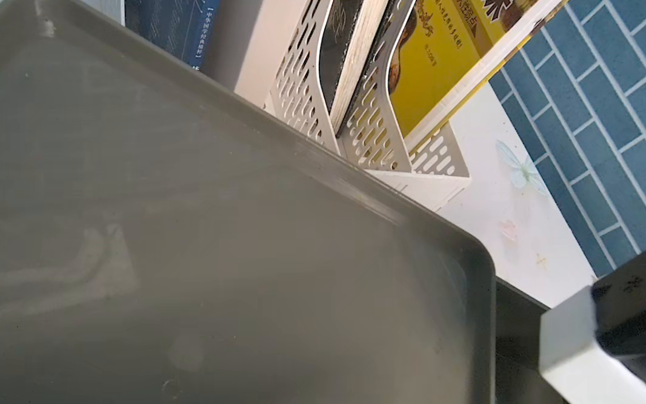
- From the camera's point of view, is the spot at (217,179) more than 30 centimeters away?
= No
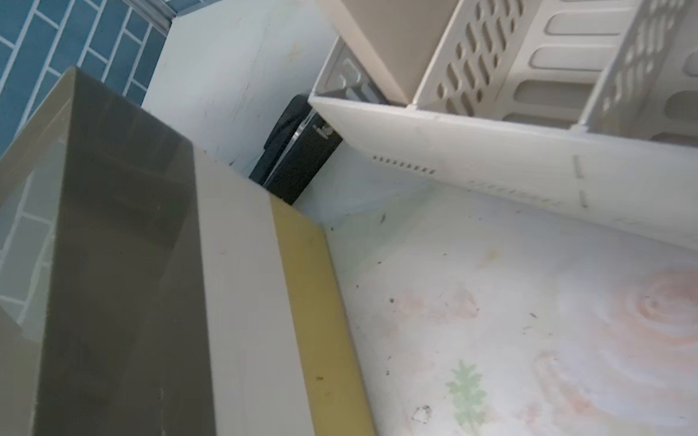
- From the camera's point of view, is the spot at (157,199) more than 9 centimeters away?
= Yes
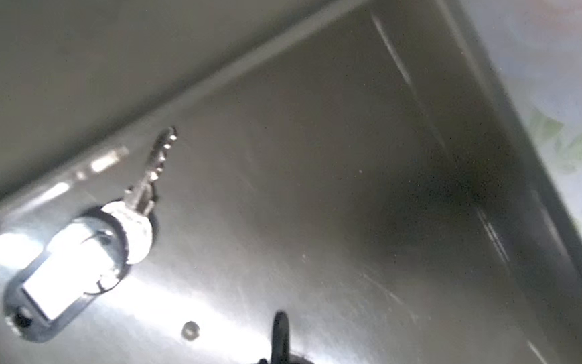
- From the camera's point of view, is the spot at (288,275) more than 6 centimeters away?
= Yes
